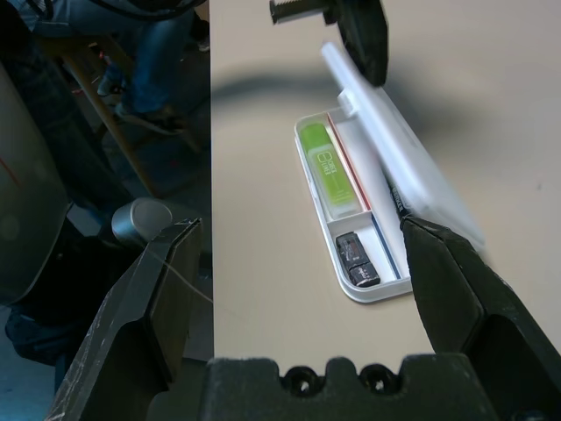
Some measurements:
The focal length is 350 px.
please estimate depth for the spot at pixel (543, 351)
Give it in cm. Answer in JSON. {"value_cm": 6.7}
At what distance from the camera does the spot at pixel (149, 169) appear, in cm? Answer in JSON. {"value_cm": 161.3}
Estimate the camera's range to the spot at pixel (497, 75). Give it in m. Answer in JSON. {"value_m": 0.340}
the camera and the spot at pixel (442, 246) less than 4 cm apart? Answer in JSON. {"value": false}
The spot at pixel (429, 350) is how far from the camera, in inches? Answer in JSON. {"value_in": 8.0}
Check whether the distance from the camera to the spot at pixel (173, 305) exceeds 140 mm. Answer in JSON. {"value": false}
